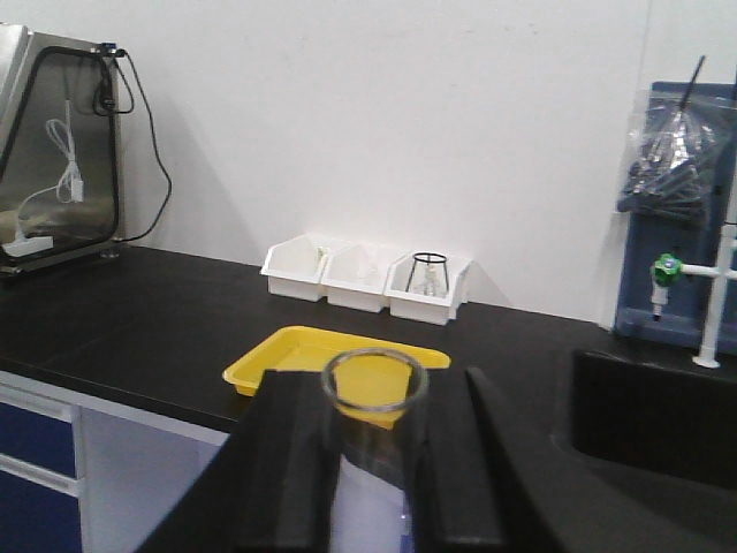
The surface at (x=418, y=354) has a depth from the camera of 40.8 inches.
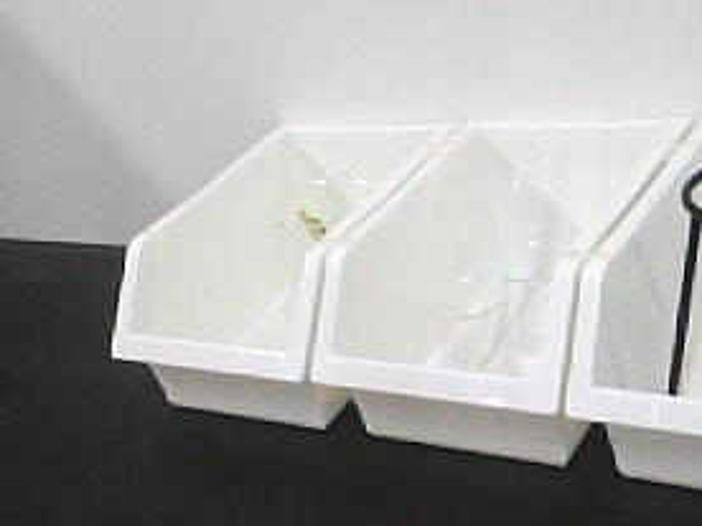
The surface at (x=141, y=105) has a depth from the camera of 40.1 inches.
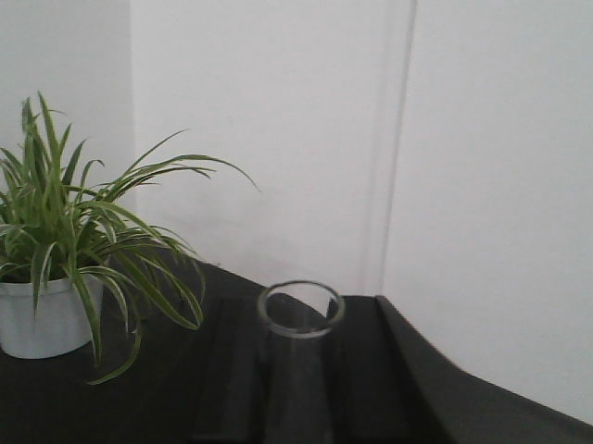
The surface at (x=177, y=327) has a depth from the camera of 31.0 inches.
